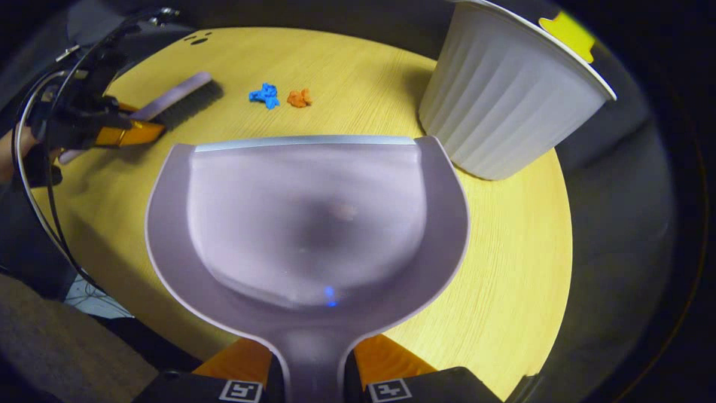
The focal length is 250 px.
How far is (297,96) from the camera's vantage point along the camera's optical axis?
30.7cm

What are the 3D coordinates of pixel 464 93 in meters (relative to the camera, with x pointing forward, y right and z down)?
(0.215, 0.118, -0.129)

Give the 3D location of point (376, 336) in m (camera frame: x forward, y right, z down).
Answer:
(0.111, 0.013, 0.081)

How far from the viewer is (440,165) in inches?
6.82

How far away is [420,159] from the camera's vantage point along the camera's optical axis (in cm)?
18.8

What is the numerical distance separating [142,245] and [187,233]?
139 millimetres

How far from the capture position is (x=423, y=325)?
0.705 feet

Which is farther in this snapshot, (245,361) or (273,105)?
(273,105)

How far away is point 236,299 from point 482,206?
0.302 meters

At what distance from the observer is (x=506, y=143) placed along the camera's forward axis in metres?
0.225

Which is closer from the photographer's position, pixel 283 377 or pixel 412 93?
pixel 283 377

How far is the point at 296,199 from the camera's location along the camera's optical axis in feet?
0.548

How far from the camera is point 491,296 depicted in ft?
0.788

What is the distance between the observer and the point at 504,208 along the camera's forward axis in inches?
11.70

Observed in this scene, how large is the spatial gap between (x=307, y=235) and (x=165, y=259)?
9.8 centimetres

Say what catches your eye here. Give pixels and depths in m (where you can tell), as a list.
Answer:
- white ribbed plastic garbage bin (507, 90)
- pale purple plastic dustpan (307, 226): 0.164 m

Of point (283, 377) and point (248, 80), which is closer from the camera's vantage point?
point (283, 377)

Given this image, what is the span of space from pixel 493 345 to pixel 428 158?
0.265 m
